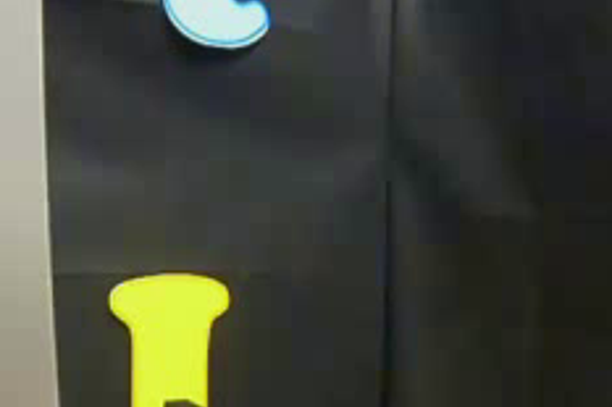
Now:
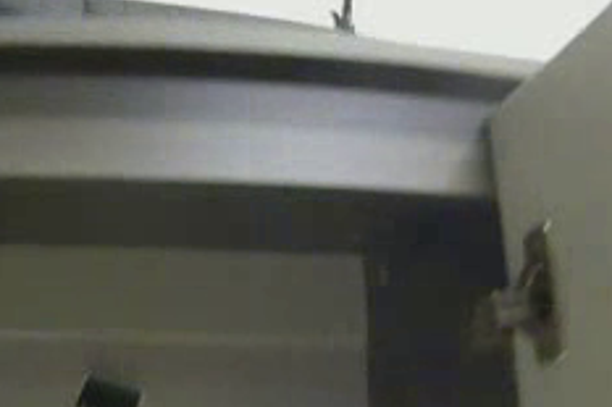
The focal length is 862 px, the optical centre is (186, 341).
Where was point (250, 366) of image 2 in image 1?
out of view
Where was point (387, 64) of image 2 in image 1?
out of view
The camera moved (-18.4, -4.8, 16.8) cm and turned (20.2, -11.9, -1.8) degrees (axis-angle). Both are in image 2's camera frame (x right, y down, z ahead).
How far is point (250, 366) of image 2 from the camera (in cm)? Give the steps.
Same point in image 1: out of view, so can't triangulate
Depth by eye ≈ 63.4 cm
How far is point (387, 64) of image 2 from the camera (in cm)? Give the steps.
Same point in image 1: out of view, so can't triangulate
Depth by eye ≈ 38.0 cm
